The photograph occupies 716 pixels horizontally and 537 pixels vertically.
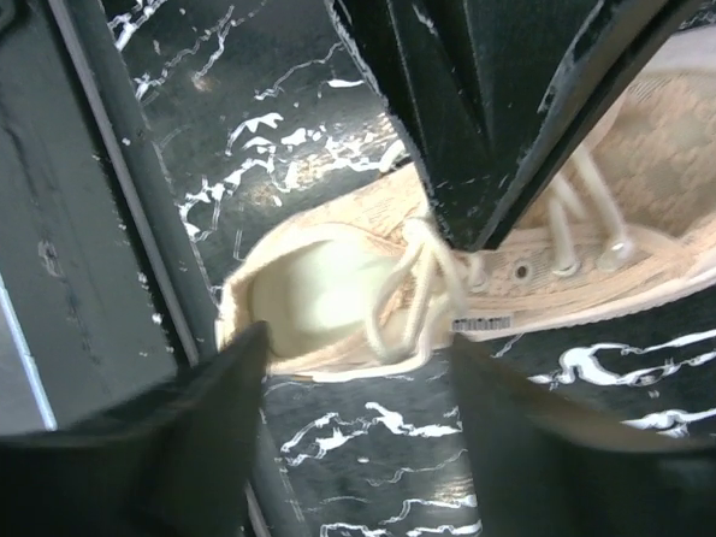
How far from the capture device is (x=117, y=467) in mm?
61

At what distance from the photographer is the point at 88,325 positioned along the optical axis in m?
0.32

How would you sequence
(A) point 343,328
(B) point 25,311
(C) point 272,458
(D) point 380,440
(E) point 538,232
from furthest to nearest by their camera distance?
1. (B) point 25,311
2. (C) point 272,458
3. (D) point 380,440
4. (A) point 343,328
5. (E) point 538,232

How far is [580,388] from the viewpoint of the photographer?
0.718 ft

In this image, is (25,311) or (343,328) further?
(25,311)

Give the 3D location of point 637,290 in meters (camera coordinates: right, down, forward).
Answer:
(0.101, 0.008, 0.168)

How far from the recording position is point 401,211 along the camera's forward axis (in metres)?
0.17

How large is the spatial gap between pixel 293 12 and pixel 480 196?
193 millimetres

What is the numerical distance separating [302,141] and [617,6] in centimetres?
20.5

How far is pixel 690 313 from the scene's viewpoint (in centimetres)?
20.2

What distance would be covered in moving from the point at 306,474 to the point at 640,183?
22.7 centimetres

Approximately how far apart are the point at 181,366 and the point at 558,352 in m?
0.22

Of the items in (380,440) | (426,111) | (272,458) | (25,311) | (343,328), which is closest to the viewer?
(426,111)

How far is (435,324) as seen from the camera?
0.531 ft

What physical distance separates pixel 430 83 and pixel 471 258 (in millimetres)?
55

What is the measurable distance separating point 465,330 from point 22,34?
0.35 meters

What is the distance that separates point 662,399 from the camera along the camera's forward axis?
207mm

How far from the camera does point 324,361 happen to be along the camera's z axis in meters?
0.18

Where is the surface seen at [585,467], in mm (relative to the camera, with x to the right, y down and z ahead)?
(30, 26, 61)

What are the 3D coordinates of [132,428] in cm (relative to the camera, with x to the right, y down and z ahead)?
(-3.5, 2.5, 7.2)

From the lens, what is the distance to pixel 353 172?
249mm

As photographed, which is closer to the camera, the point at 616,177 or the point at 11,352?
the point at 616,177

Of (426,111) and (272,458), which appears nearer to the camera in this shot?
(426,111)
